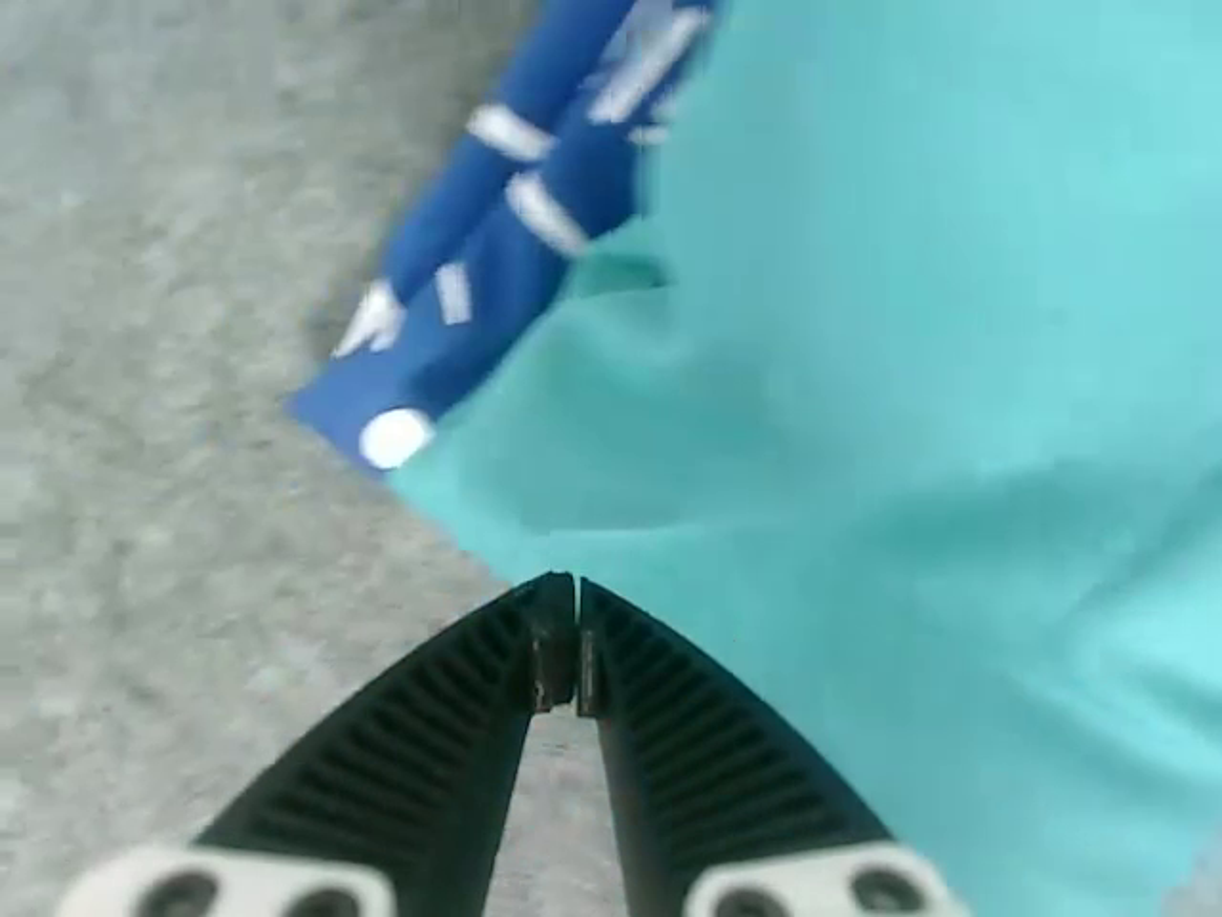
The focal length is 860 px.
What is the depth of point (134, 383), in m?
0.167
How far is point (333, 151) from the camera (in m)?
0.149
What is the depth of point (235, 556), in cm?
18.0
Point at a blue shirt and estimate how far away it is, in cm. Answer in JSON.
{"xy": [554, 170], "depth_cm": 13.6}
